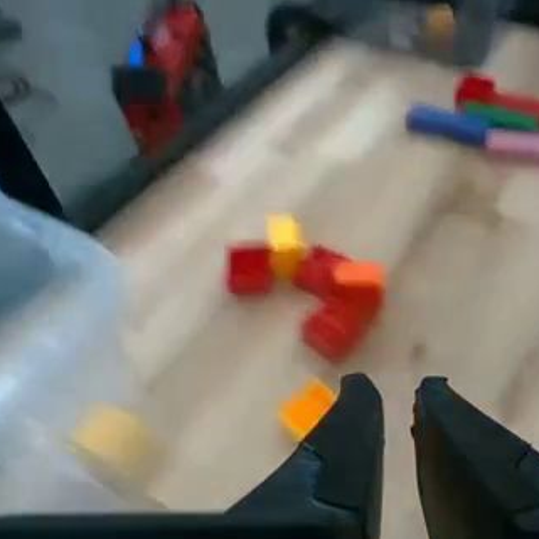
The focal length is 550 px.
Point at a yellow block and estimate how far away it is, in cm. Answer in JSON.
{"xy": [305, 408], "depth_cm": 31.9}
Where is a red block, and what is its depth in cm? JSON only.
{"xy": [250, 275], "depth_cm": 38.5}
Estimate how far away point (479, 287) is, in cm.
40.0
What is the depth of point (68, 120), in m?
2.073
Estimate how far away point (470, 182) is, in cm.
47.2
